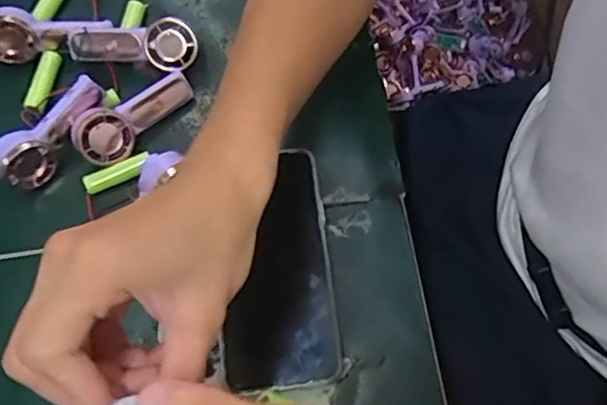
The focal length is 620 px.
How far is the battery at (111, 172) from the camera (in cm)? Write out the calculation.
Opposite edges: (81, 182), (149, 154)
Real size parallel to the image plane: about 5.4 cm
Size in the image = sqrt((149 - 81)^2 + (182 - 154)^2) = 74 px
Distance from the camera = focal length * real size / size in the image = 620 * 5.4 / 74 = 45.2 cm
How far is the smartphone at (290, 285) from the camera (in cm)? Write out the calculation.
Opposite edges: (284, 149), (311, 385)
Real size parallel to the image plane: about 16.8 cm
Size in the image = sqrt((311 - 284)^2 + (385 - 149)^2) = 238 px
Distance from the camera = focal length * real size / size in the image = 620 * 16.8 / 238 = 43.8 cm
